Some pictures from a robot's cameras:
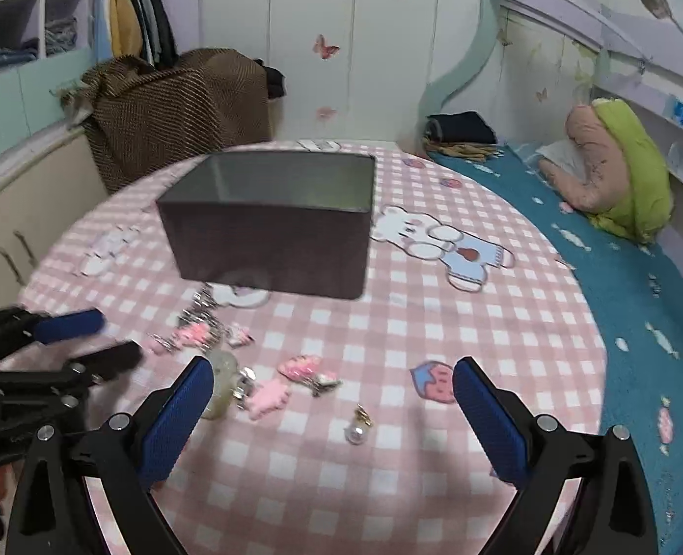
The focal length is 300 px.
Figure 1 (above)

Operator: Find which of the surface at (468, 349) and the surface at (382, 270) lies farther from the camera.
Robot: surface at (382, 270)
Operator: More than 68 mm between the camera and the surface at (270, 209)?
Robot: Yes.
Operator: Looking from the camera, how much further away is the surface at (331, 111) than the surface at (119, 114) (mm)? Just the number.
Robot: 729
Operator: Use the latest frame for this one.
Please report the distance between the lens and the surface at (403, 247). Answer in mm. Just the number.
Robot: 250
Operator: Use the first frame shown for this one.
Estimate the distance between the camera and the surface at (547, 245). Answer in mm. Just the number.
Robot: 265
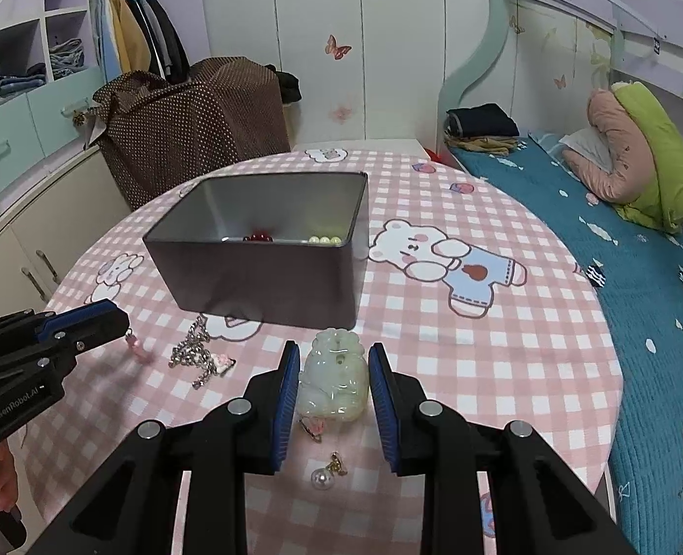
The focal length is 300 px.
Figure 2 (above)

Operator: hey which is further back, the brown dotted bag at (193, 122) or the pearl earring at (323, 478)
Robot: brown dotted bag
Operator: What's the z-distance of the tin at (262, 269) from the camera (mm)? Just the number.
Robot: 167
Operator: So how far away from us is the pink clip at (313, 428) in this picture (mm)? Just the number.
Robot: 145
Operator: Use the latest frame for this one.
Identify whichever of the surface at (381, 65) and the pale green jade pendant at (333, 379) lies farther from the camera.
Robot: surface at (381, 65)
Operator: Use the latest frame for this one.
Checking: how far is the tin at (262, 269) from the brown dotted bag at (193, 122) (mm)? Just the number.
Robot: 730
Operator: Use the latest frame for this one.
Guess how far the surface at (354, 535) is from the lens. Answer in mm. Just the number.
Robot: 101
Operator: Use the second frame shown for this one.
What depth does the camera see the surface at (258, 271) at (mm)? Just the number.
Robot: 168
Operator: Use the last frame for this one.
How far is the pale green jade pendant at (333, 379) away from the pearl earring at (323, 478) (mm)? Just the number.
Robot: 57
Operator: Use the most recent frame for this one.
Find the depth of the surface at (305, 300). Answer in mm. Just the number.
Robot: 177
